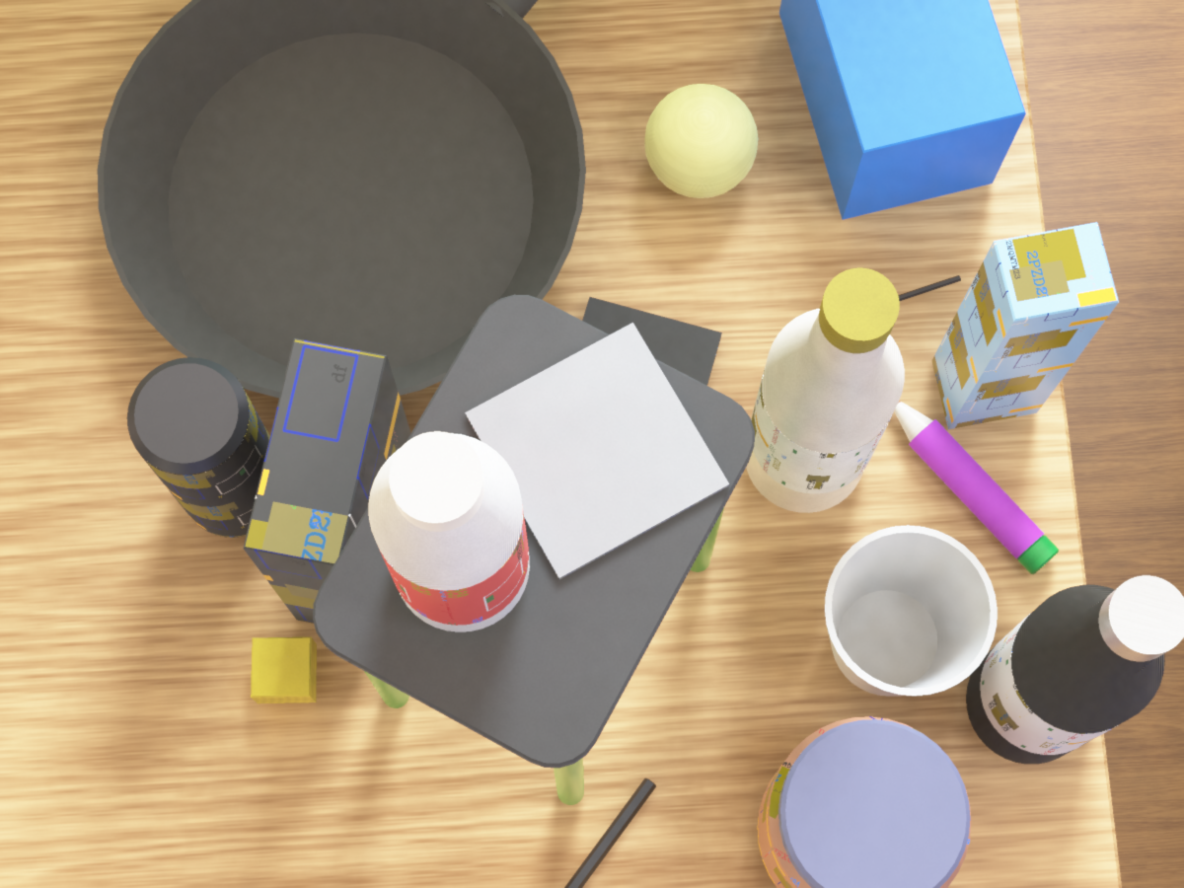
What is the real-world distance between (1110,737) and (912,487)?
2.814 ft

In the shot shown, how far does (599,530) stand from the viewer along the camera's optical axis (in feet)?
2.679

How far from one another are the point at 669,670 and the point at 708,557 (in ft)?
0.194

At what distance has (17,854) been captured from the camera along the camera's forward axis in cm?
101.1

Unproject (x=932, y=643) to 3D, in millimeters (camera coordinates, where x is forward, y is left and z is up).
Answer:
(1033, -164, -96)

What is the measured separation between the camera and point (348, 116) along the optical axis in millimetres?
1103

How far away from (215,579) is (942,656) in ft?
1.157

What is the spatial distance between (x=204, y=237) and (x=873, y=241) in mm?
340

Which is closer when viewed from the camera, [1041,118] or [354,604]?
[354,604]

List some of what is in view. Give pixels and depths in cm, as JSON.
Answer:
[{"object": "can", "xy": [200, 441], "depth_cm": 92.4}, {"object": "ball", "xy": [701, 140], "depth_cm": 104.5}]

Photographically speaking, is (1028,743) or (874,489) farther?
(874,489)

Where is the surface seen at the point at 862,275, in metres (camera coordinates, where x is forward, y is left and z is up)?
(0.841, -0.106, 0.066)

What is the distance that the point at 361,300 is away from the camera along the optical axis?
1.078 meters

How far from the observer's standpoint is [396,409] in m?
0.957

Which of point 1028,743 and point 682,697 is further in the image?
point 682,697

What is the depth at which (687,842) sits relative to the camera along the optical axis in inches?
39.86

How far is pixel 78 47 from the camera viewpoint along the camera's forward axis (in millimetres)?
1118

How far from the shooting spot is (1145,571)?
187.0cm
